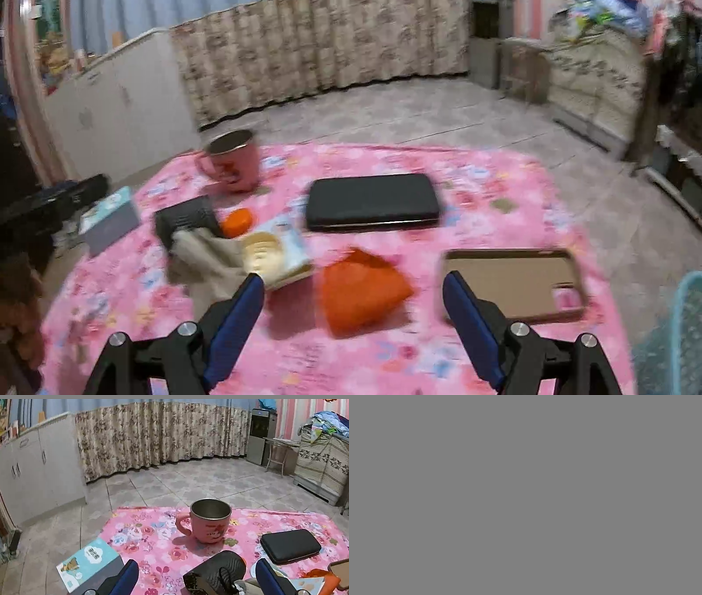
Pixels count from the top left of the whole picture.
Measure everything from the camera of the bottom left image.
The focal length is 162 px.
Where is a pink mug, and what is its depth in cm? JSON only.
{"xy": [209, 524], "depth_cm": 28.2}
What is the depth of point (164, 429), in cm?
196.5
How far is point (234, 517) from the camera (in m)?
0.396
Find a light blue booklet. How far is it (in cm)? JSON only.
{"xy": [89, 563], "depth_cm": 20.5}
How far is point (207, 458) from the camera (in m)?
2.656
